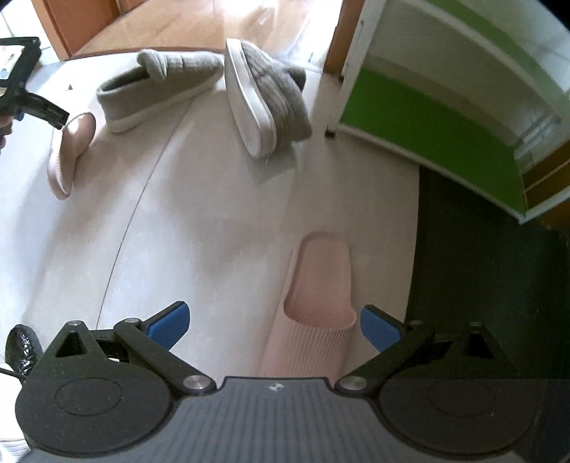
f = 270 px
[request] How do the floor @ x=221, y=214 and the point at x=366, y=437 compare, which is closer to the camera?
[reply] the point at x=366, y=437
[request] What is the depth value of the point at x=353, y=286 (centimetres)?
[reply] 36 centimetres
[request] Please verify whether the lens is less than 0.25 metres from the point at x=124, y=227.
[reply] no
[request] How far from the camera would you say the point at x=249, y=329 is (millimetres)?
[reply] 331 millimetres
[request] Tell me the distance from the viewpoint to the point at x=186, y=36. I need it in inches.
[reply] 19 inches
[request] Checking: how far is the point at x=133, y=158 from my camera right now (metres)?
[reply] 0.37 metres
